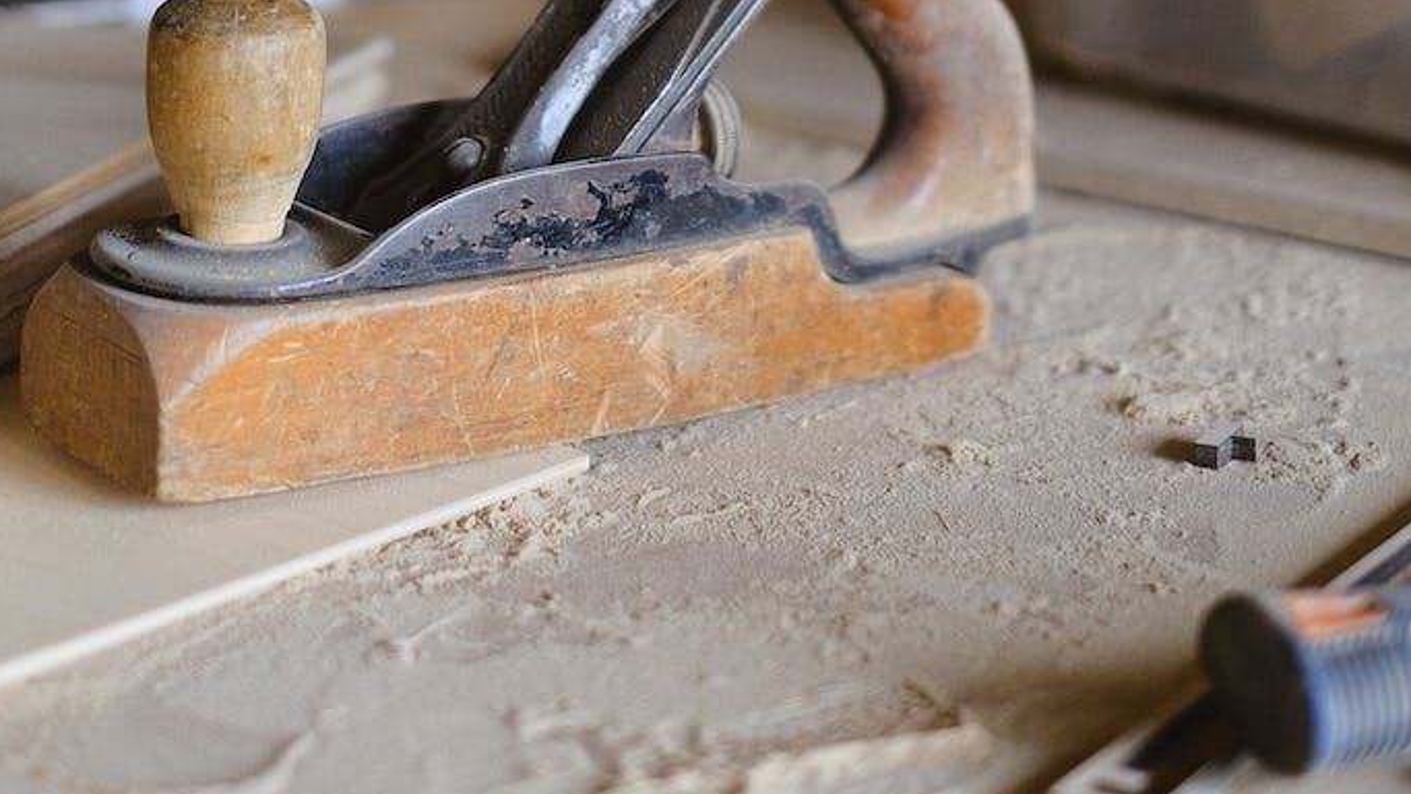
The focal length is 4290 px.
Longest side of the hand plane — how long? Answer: About 252 mm.
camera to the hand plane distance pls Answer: The depth is 1025 mm.
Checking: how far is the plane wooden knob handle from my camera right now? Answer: It's 993 mm away.
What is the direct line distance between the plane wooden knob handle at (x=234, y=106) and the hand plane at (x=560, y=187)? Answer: It comes to 84 mm.
